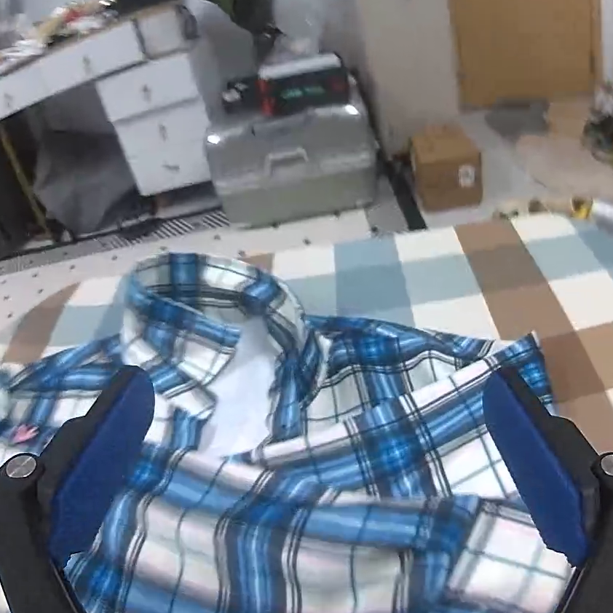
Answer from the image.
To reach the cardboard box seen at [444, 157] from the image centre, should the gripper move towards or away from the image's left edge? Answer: Away from
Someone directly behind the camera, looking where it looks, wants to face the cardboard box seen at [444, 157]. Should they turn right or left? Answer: Right
